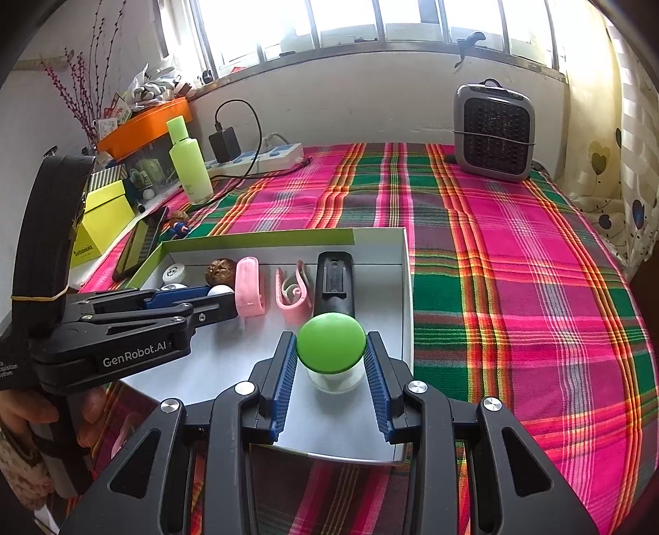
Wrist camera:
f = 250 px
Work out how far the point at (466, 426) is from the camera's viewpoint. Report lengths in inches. 2.5
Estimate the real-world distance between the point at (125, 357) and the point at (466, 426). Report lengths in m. 0.130
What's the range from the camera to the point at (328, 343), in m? 0.115
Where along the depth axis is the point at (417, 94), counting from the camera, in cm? 40.2
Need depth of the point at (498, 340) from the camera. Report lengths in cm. 13.0
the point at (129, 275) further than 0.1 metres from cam yes
